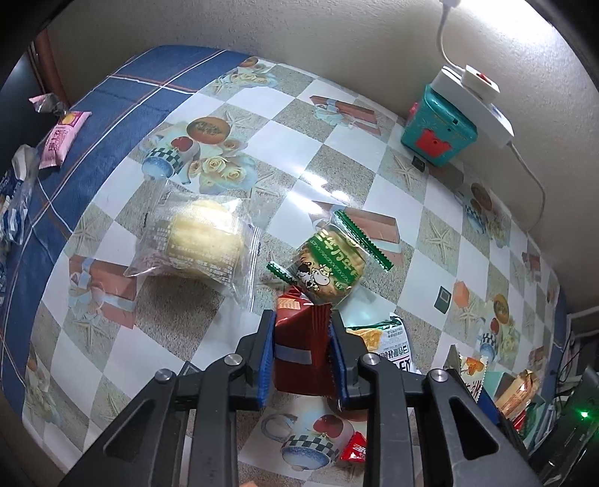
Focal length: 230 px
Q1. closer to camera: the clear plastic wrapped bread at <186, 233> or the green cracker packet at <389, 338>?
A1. I'd say the clear plastic wrapped bread.

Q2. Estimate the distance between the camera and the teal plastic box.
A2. About 20.5 centimetres.

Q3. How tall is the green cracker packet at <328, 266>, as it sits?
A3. I'd say 2.3 centimetres.

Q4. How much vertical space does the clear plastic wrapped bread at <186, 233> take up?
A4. It's 4.3 centimetres tall.

